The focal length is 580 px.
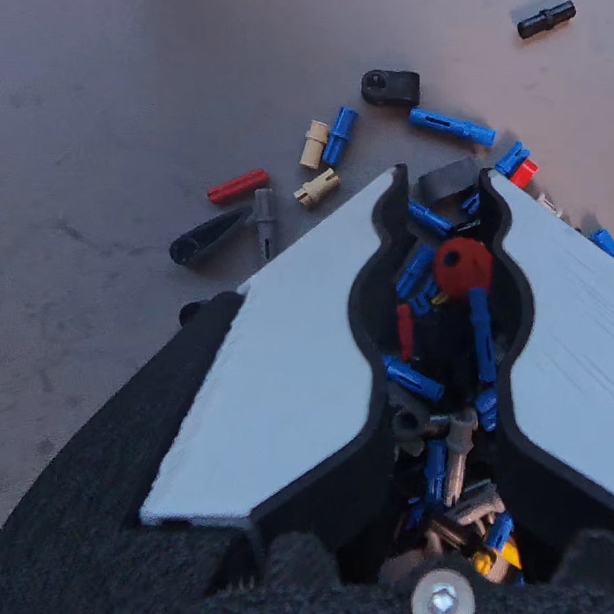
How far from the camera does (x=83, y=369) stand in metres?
0.170

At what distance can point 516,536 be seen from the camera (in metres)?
0.150

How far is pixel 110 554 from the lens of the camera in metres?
0.070

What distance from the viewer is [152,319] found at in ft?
0.547

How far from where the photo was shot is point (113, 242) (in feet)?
0.544

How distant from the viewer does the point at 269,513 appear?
0.227ft

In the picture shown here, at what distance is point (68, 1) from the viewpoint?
16.1 centimetres

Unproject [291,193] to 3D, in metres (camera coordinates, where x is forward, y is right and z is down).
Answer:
(0.158, -0.002, -0.032)

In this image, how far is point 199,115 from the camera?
0.522 feet

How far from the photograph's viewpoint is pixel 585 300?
8.5cm
